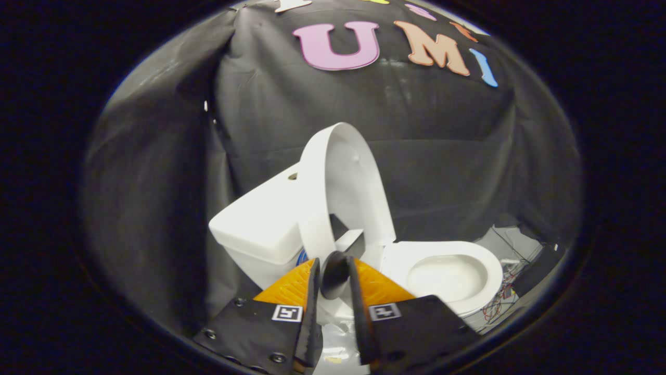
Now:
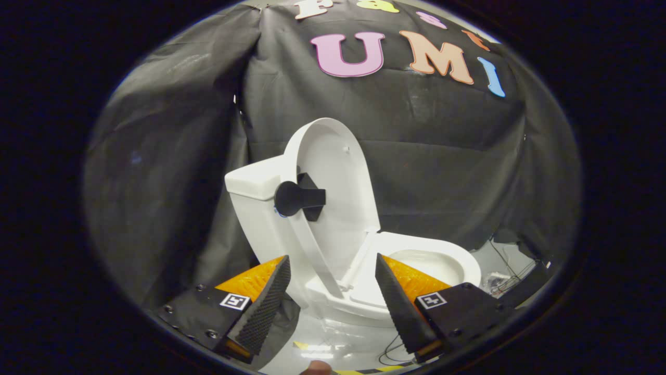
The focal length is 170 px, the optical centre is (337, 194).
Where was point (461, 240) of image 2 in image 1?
[466, 233]
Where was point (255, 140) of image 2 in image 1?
[237, 154]
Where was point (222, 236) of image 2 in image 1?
[223, 276]
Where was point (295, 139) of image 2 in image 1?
[311, 156]
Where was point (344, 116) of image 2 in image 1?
[339, 114]
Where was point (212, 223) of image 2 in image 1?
[207, 263]
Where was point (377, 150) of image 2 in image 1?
[379, 151]
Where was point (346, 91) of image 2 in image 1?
[338, 86]
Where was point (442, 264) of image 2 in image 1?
[459, 264]
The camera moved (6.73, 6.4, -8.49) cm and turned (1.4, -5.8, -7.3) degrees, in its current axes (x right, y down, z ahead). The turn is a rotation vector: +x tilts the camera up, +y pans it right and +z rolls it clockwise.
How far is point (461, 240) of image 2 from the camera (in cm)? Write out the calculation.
Match in image 1: (466, 233)
Lens distortion: too large to triangulate
Depth ≈ 80.2 cm
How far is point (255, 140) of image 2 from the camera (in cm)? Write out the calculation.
Match in image 1: (237, 154)
Lens distortion: too large to triangulate
Depth ≈ 62.4 cm
